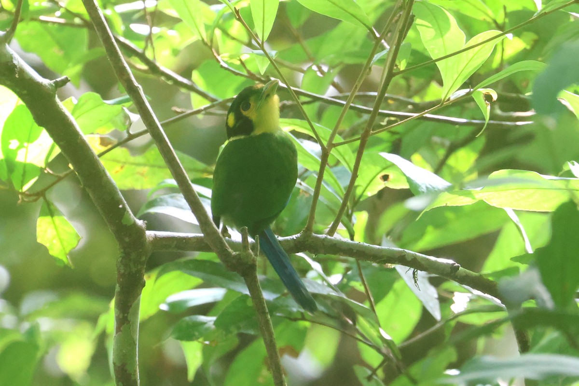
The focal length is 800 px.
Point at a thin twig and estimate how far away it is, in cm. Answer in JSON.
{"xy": [281, 76], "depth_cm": 68.6}
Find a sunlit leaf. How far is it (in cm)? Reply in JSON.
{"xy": [146, 168], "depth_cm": 95.2}
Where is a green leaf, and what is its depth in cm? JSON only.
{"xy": [217, 276], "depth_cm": 83.0}
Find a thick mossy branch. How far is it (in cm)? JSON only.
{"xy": [341, 249], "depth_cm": 74.1}
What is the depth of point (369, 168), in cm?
81.8
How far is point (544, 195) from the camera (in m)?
0.683
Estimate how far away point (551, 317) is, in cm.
47.1
